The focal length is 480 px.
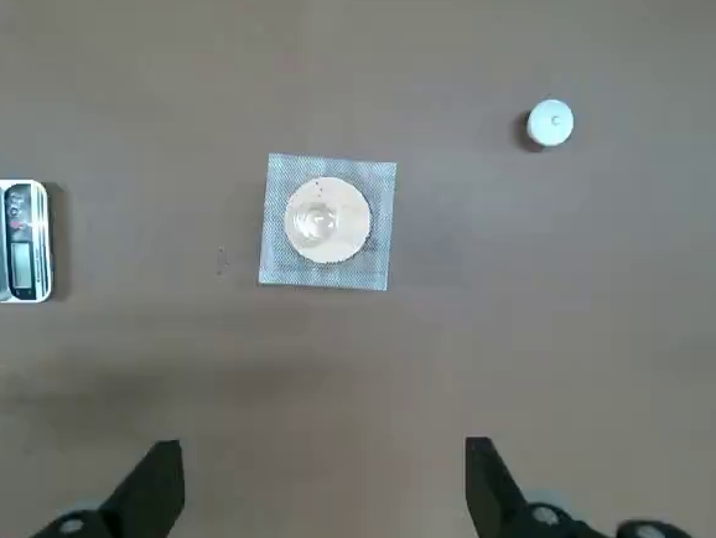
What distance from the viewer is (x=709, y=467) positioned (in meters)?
0.613

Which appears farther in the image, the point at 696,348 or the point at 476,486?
the point at 696,348

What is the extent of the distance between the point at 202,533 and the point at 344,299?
36.0 centimetres

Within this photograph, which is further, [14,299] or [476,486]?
[14,299]

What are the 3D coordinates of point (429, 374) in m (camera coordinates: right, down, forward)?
(0.090, 0.134, 0.606)

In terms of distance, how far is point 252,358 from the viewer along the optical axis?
1.981ft

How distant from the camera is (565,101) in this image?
587 millimetres

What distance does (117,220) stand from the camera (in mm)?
593

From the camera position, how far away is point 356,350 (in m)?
0.604

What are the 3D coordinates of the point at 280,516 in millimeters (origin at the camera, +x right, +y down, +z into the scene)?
(-101, 321, 616)

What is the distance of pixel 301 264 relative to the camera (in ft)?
1.538

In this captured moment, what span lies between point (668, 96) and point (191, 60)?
0.584 meters

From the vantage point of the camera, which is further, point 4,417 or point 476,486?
point 4,417

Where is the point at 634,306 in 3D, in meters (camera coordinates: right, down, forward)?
(0.348, 0.048, 0.601)

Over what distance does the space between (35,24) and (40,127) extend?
12.3 cm

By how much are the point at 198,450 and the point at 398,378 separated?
0.894ft

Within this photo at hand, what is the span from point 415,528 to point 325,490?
0.421ft

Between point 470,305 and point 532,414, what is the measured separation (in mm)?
162

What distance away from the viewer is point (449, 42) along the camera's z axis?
1.911 ft

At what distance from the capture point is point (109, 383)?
604 millimetres

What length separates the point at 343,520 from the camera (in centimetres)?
61.6
